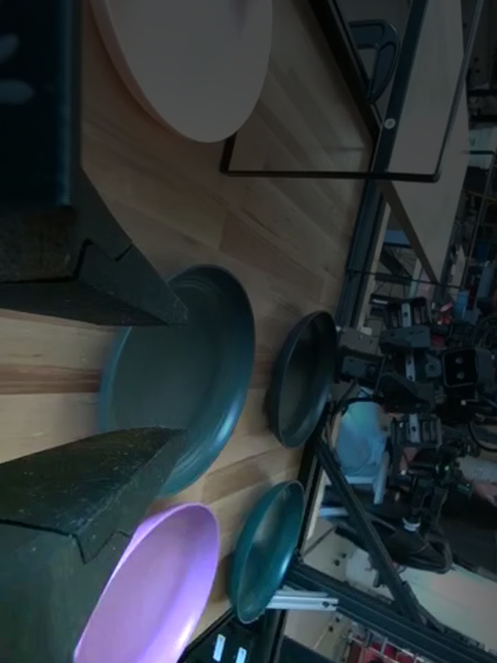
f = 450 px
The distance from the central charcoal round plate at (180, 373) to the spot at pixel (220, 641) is 0.634 meters.
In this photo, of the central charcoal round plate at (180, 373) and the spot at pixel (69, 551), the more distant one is the central charcoal round plate at (180, 373).
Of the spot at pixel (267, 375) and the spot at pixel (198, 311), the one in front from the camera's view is the spot at pixel (198, 311).
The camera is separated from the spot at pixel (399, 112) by 0.316 meters.
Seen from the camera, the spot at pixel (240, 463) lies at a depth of 0.550 meters.
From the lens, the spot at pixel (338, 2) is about 0.483 meters away.
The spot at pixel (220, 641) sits 0.771 meters from the camera.
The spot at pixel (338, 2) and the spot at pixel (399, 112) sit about 0.260 meters from each other.
